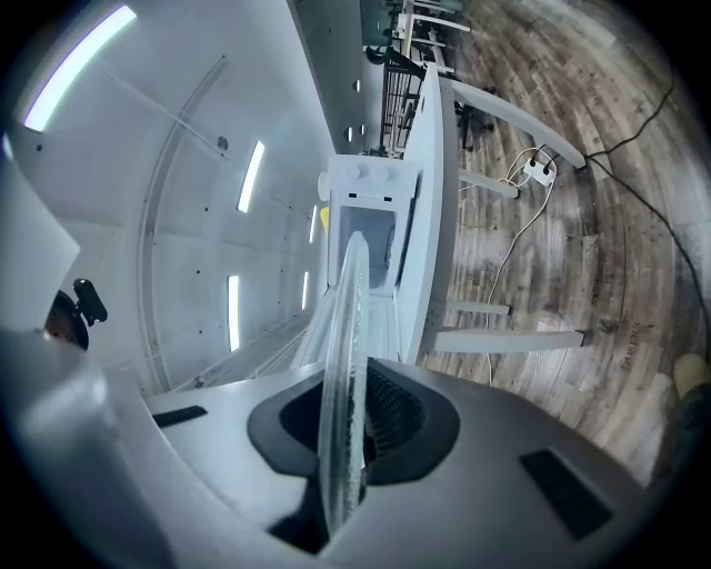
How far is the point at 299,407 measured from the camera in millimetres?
62

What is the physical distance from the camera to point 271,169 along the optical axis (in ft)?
10.046

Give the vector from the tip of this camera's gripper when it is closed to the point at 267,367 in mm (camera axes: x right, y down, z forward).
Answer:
(-1979, 1844, 3066)

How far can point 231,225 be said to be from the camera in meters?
2.653

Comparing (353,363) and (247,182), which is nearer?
(353,363)

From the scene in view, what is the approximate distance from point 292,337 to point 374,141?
586.2cm

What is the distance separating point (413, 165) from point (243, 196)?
2636 mm

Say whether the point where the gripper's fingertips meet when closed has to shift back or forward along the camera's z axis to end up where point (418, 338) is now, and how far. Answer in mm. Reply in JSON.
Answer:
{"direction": "forward", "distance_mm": 236}

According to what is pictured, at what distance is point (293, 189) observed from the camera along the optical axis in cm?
412.6

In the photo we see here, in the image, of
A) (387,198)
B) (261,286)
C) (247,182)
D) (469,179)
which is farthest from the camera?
(261,286)

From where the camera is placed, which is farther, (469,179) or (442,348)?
(469,179)

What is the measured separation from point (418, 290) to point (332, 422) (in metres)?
0.314

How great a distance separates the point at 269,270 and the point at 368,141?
14.352ft

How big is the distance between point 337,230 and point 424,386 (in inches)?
18.90

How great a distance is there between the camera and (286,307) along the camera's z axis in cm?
498.1

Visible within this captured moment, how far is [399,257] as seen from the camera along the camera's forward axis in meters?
0.506

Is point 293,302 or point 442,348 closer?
point 442,348

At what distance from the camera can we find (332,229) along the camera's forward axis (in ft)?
1.621

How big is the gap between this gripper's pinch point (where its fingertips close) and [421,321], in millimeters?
273

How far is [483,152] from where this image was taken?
39.02 inches

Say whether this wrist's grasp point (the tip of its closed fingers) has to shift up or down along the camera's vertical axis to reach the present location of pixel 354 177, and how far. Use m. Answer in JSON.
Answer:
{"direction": "up", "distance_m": 0.318}

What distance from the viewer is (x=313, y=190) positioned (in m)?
4.485

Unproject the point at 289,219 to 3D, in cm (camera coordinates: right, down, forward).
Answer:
(-198.3, -177.3, 449.9)

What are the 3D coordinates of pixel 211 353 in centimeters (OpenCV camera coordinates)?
(-273.2, 137.0, 239.5)

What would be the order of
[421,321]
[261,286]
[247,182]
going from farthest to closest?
[261,286] > [247,182] > [421,321]

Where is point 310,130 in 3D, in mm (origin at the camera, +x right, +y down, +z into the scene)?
(-1071, -3391, 2961)

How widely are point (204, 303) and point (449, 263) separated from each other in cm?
349.9
